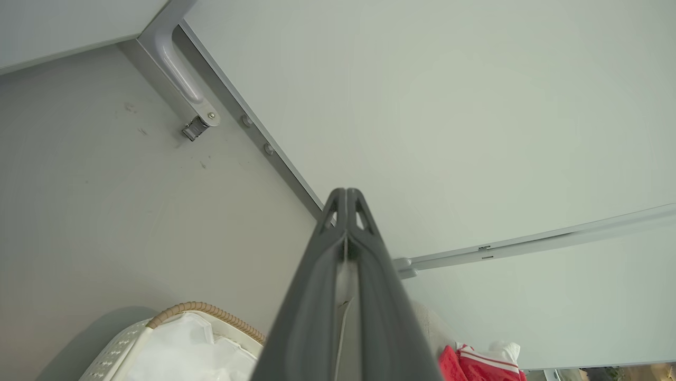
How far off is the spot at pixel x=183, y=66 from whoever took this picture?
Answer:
49.6 cm
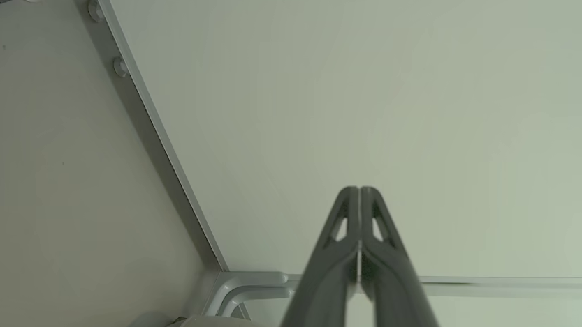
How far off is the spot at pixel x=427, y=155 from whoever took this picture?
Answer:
59.8 cm
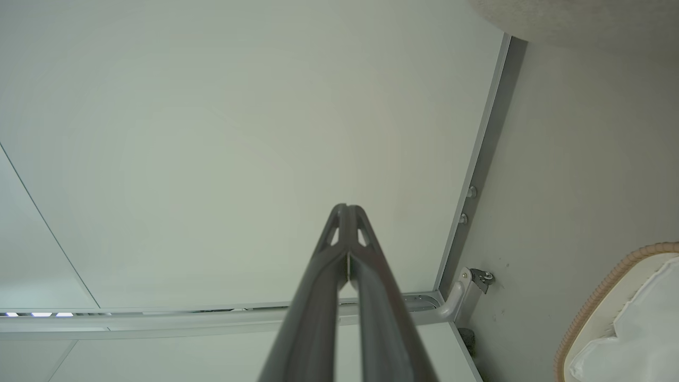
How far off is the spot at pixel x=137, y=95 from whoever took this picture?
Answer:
54.2 cm
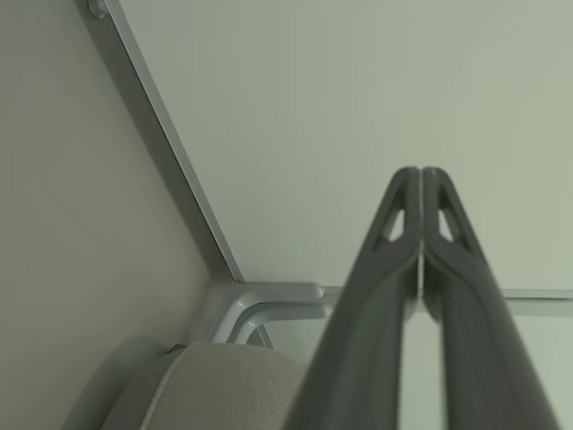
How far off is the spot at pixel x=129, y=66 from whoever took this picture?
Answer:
75.8 cm
